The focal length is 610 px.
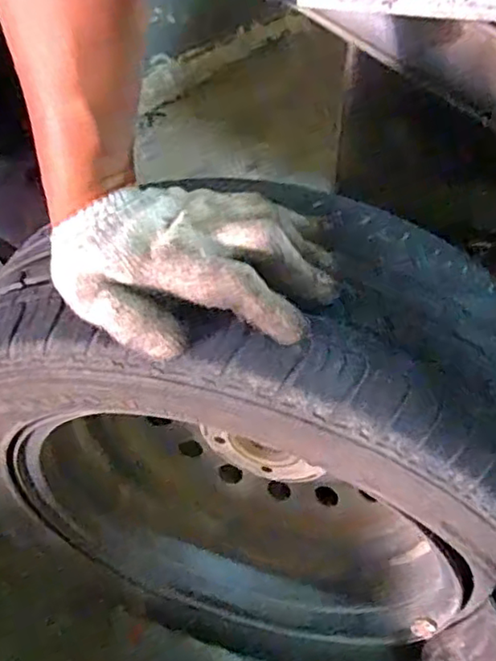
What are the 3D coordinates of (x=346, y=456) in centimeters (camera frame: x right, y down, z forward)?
(6.0, 7.7, 36.4)

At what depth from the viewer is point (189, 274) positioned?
1.119 ft

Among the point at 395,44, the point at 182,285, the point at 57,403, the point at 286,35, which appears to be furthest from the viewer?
the point at 286,35

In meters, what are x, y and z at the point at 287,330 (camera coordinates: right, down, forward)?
(0.022, 0.001, 0.348)

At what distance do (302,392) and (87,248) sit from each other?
0.487 ft

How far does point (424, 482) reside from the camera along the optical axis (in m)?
0.362

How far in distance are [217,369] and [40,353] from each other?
0.123 metres

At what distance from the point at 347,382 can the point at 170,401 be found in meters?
0.107

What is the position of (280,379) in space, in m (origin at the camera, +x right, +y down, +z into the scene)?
(0.018, 0.029, 0.351)

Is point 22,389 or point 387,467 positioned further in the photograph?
point 22,389

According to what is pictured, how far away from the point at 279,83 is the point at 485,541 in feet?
5.298

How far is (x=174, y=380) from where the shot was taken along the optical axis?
36.4 cm

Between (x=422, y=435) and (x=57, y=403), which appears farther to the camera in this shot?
(x=57, y=403)

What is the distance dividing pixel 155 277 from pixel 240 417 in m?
0.094

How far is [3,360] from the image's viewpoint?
0.418 m

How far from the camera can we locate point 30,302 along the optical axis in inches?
16.86

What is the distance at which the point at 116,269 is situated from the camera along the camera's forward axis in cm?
34.6

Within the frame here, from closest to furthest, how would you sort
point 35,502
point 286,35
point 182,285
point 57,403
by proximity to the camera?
point 182,285, point 57,403, point 35,502, point 286,35

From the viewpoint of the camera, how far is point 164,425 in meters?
0.803

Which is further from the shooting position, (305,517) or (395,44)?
(305,517)

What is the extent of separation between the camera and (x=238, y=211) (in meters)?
0.372

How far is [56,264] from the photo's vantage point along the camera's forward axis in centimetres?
38.1

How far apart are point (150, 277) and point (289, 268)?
3.08 inches
